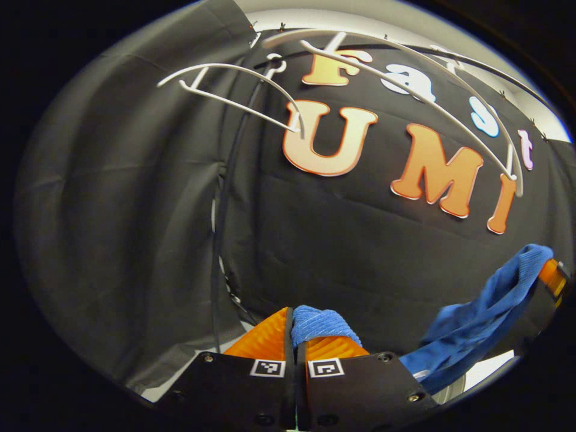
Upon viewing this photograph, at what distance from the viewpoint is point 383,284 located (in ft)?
2.046

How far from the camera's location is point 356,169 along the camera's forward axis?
23.63 inches

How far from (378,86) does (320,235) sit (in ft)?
2.246

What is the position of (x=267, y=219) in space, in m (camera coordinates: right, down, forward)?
(-0.084, 0.016, 0.796)

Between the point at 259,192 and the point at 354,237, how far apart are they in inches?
17.17

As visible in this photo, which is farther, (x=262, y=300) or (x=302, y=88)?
(x=262, y=300)

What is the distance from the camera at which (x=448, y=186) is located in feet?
1.527

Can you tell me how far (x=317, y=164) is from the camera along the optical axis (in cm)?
65.3

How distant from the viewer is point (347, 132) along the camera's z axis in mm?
575

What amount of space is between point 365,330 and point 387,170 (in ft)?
2.573

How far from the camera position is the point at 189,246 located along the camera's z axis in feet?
2.341

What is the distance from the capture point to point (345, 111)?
0.556m

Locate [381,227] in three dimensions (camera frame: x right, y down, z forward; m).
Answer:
(0.321, 0.043, 0.600)

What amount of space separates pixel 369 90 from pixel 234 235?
898 mm

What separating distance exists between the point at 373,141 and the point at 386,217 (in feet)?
0.966

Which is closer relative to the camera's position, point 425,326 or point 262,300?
point 425,326

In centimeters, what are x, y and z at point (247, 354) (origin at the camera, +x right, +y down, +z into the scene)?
(-2.2, 8.2, 7.3)

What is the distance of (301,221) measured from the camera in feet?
2.388

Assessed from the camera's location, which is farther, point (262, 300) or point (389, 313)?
point (262, 300)

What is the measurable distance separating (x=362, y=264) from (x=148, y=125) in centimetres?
90.6

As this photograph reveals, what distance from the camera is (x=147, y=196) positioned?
49.3cm
